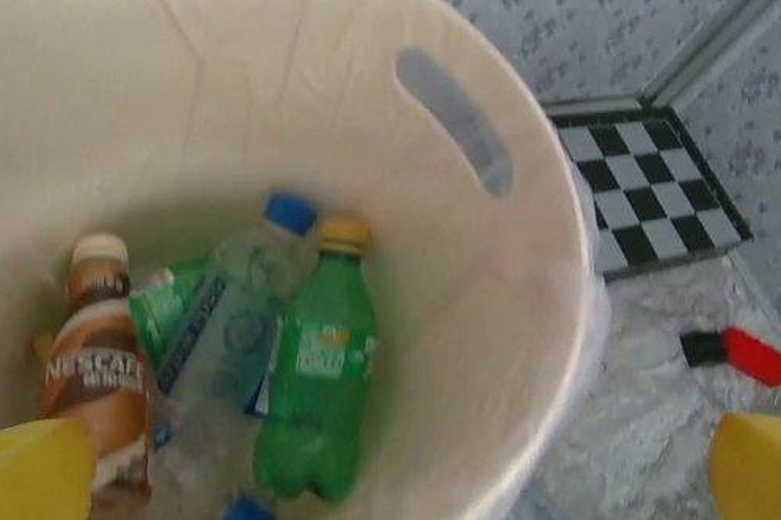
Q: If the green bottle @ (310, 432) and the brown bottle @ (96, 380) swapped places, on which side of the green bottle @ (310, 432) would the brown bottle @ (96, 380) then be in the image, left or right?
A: Right
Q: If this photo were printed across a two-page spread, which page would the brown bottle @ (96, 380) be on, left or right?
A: Left
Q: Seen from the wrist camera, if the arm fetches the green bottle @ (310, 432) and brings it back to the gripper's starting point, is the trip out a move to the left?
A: Yes
